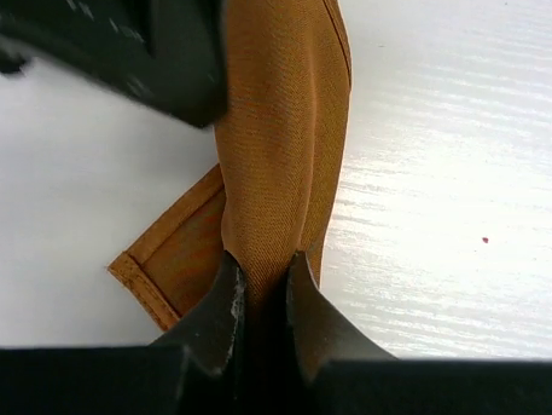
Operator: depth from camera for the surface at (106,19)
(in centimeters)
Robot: Maybe 8.6 centimeters.
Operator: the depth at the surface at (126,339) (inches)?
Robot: 6.4 inches.
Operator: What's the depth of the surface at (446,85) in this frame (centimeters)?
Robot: I'd estimate 17.2 centimeters.
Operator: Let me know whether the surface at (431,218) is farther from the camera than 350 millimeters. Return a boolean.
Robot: False
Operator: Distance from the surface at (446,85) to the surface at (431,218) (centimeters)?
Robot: I'd say 4.9 centimeters.
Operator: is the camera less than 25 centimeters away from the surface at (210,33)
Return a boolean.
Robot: True
